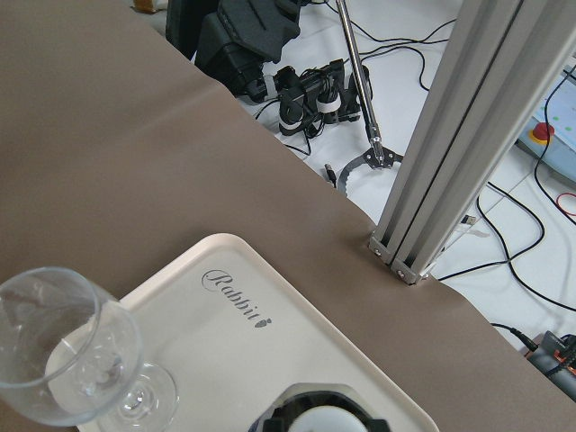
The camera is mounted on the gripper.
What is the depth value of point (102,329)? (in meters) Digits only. 0.215
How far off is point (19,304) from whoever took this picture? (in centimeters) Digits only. 22.3
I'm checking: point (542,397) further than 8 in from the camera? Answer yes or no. yes
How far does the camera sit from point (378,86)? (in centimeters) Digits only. 78.6
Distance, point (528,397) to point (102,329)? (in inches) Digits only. 14.7
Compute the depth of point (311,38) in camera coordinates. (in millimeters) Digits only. 864
